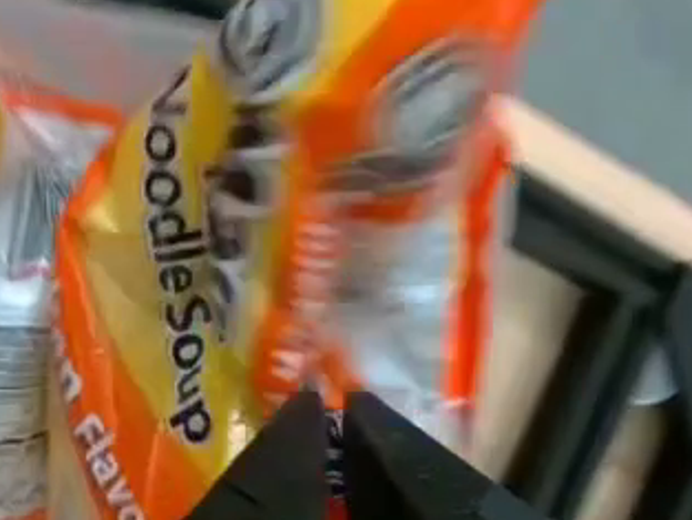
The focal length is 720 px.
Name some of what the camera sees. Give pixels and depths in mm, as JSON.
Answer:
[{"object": "upright orange packet", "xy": [261, 202], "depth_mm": 136}]

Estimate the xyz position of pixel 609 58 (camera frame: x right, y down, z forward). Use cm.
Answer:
(44.7, -34.3, 130.6)

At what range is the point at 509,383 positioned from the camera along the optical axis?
0.830 ft

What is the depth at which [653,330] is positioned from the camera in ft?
0.86

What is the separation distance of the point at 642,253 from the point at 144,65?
0.18 metres

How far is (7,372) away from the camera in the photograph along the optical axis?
184 mm

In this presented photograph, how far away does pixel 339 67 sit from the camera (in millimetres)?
134

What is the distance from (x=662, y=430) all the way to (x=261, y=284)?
0.20 metres

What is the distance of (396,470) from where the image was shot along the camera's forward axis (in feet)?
0.26

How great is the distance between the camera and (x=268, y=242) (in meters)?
0.14

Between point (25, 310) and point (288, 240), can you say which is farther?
point (25, 310)

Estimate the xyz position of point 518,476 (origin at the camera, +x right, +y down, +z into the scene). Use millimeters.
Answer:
(59, 76, 253)

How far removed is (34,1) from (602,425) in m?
0.23

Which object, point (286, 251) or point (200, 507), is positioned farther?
point (286, 251)

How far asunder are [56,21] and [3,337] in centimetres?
9.1

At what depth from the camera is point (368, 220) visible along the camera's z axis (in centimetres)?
13.6

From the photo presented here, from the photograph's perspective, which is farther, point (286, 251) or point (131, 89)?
point (131, 89)

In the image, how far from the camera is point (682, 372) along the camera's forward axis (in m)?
0.26
